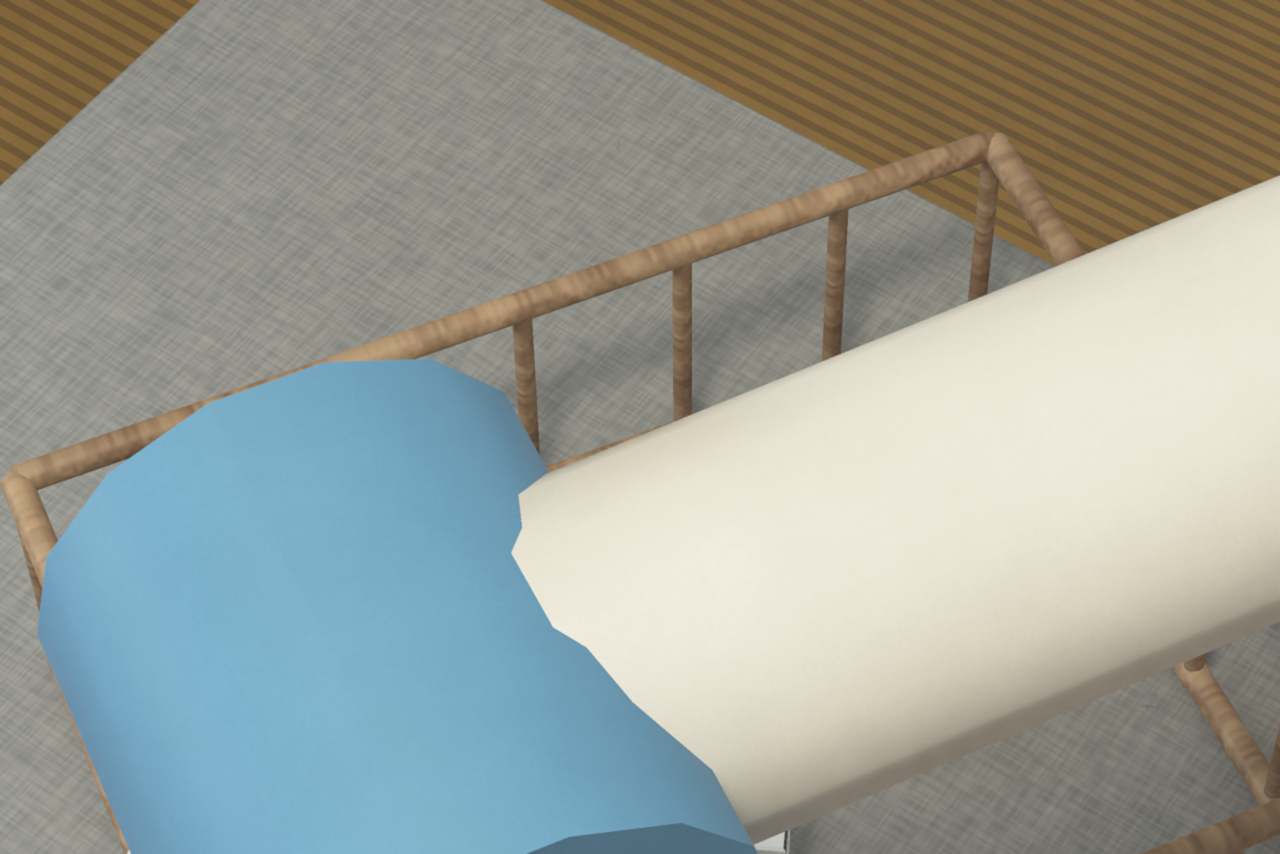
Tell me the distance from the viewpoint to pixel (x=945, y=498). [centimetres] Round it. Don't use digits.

fifty-seven centimetres

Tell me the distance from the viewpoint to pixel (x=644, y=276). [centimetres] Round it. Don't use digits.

one hundred three centimetres

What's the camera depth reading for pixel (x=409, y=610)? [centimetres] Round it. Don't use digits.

fifty-five centimetres

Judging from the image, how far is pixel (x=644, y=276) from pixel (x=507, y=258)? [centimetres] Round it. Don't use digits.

fourteen centimetres

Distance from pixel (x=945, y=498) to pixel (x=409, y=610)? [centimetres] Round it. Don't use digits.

nine centimetres

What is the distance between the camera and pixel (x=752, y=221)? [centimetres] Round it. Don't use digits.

one hundred four centimetres

